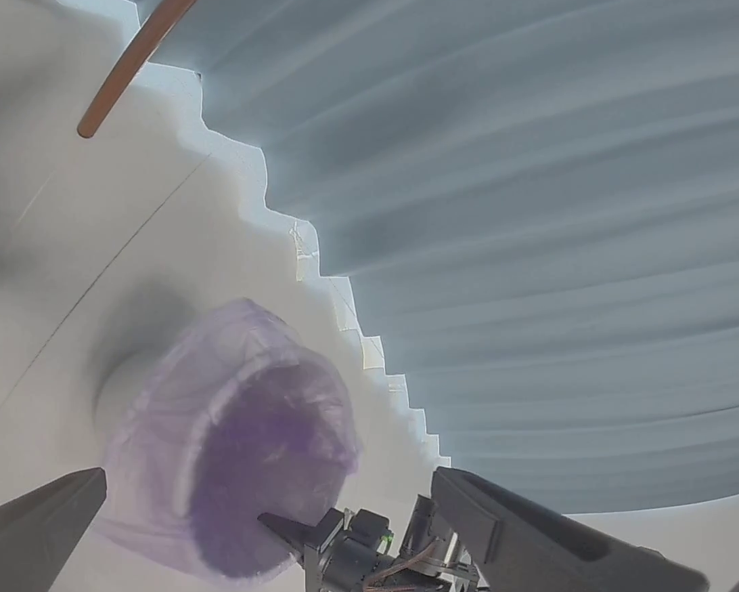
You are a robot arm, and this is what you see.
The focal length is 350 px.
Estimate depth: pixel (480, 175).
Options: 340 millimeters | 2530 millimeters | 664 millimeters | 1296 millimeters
664 millimeters
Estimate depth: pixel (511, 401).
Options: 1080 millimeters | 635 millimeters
1080 millimeters
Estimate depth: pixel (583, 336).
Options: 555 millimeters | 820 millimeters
820 millimeters
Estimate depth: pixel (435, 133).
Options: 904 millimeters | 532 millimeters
532 millimeters
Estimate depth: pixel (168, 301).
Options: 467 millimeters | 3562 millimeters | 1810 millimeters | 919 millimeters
467 millimeters
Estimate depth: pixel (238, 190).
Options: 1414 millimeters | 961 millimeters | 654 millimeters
654 millimeters
